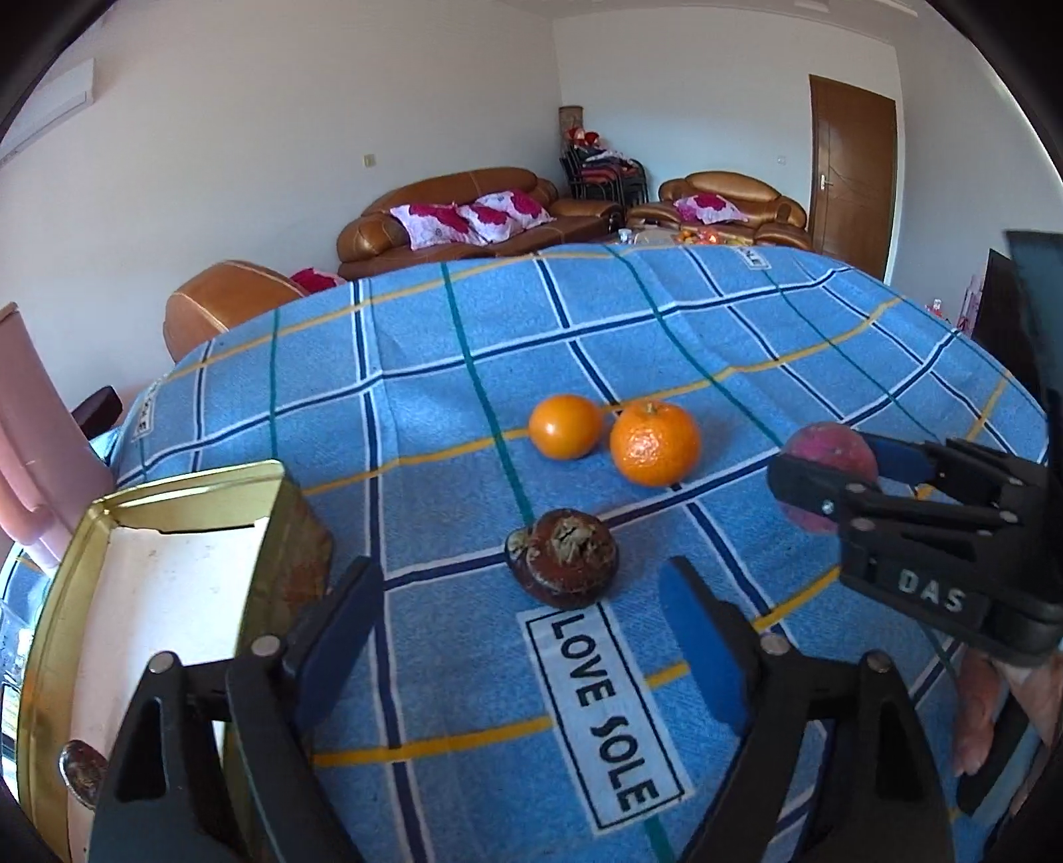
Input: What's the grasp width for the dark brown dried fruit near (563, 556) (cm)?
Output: Probably around 4.0 centimetres.
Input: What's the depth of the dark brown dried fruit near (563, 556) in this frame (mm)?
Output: I'd estimate 148 millimetres.
